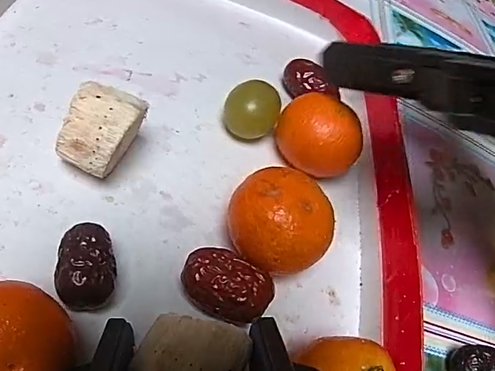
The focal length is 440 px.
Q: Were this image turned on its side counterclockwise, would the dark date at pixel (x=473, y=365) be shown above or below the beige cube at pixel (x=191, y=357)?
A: above
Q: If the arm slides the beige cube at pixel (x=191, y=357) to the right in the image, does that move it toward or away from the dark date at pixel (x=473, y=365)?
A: toward
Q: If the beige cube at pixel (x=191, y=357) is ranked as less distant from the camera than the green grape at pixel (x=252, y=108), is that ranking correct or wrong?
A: correct
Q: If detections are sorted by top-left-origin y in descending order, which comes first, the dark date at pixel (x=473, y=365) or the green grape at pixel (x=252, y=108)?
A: the dark date
